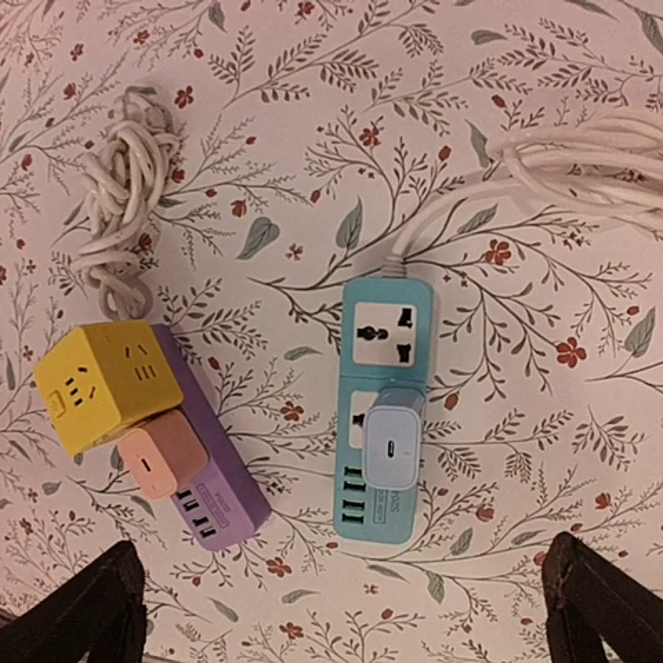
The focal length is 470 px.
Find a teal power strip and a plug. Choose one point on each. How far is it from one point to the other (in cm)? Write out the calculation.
Teal power strip: pixel (386, 311), depth ≈ 25.6 cm
Plug: pixel (392, 427), depth ≈ 21.7 cm
Difference in the image plane ≈ 5.6 cm
Depth difference = 25.6 - 21.7 = 3.9 cm
Total distance = √(difference in the image plane² + depth difference²) = √(5.6² + 3.9²) = 6.8 cm
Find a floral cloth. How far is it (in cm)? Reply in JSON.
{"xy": [601, 408], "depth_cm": 26.1}
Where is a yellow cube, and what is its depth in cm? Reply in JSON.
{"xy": [107, 379], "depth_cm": 22.7}
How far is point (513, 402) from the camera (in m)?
0.274
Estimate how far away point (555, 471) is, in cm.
27.0
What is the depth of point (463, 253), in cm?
27.3
